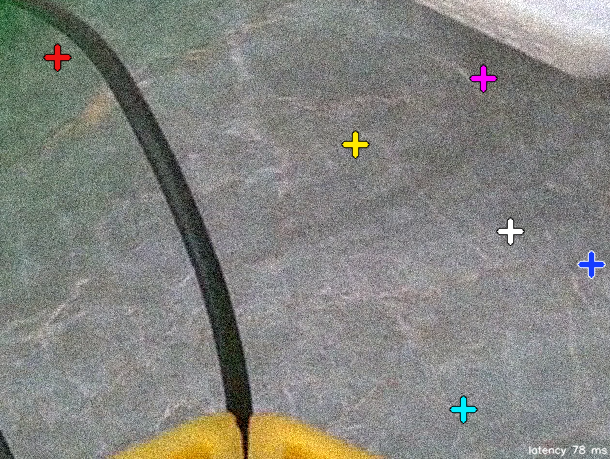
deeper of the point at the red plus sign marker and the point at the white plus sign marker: the point at the red plus sign marker
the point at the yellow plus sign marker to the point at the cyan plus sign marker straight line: 4 inches
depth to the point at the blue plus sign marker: 9 inches
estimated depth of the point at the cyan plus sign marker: 9 inches
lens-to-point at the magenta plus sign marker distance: 10 inches
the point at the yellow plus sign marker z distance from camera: 10 inches
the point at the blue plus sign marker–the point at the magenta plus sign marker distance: 3 inches
